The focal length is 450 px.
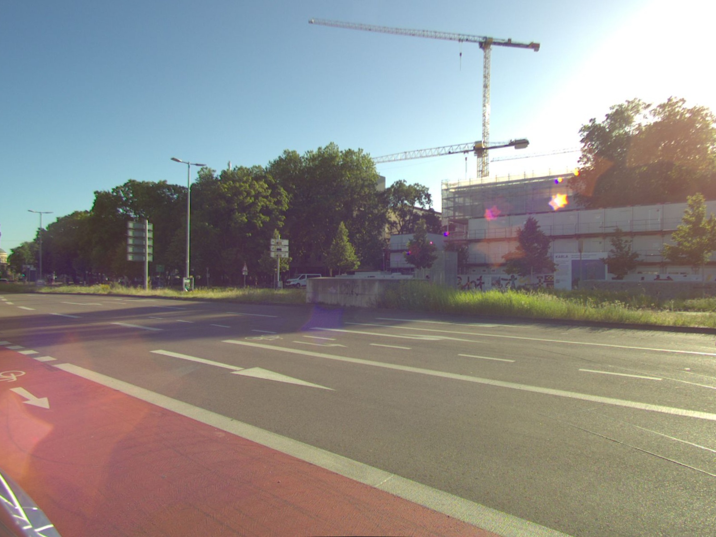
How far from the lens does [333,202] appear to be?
78437mm

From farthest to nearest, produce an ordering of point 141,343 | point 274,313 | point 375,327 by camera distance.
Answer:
point 274,313, point 375,327, point 141,343

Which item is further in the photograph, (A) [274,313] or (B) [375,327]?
(A) [274,313]

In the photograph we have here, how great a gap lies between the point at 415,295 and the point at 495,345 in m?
6.73

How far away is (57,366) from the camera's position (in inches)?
295

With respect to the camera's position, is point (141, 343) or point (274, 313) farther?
point (274, 313)

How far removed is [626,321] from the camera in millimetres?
11208

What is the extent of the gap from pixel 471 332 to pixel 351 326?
328 cm

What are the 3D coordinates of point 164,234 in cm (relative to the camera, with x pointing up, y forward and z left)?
(548, 7468, 3220)

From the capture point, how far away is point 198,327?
1293 cm

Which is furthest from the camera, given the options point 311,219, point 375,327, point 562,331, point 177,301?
point 311,219

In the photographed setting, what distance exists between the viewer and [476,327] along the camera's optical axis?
11.5 meters

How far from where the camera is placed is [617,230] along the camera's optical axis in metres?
41.0

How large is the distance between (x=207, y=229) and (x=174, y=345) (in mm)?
51747

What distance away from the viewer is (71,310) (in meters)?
20.0

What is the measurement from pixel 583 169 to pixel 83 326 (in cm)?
6216

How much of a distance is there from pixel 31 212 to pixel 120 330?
46.5m

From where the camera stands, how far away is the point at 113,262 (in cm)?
7033

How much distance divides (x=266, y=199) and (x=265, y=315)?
53.7 meters

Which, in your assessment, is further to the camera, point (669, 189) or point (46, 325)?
point (669, 189)

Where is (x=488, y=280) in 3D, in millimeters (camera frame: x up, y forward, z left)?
(-1378, 50861, -14889)

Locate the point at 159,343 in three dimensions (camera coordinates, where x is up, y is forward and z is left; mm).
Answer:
(-1598, 9793, 4337)

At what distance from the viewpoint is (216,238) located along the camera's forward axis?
60.2m
